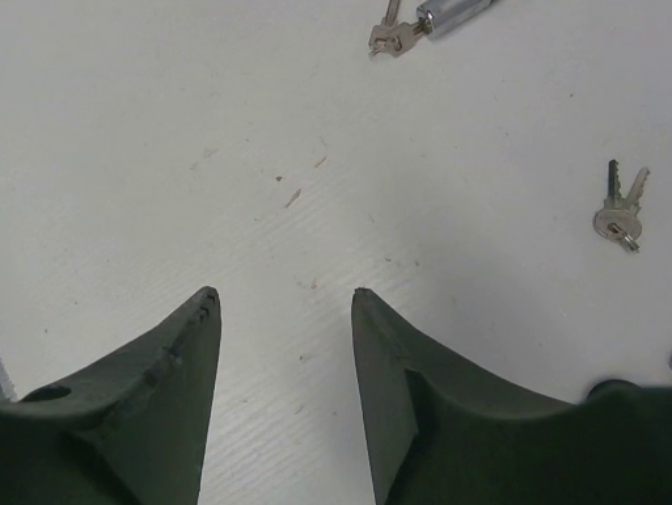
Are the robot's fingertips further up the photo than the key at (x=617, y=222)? No.
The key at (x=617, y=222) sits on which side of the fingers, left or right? To center on the key at (x=617, y=222), the arm must translate right.
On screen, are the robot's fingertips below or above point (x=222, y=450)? In the photo, the robot's fingertips are above point (x=222, y=450).
